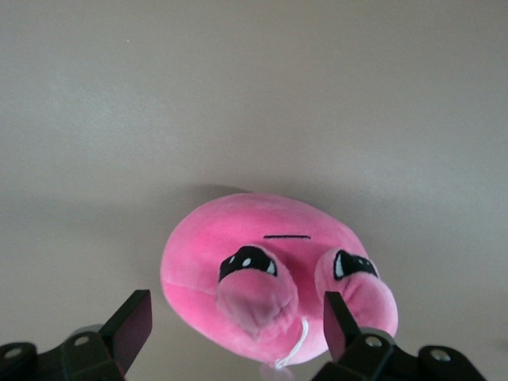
Question: Given the gripper's current pointing direction, how far ahead of the fingertips is the pink toy at (252, 259)? Tell me briefly.
Answer: Approximately 0.034 metres.

Question: Verify: TCP axis passes within 0.04 metres of the pink toy at (252, 259).
Answer: yes

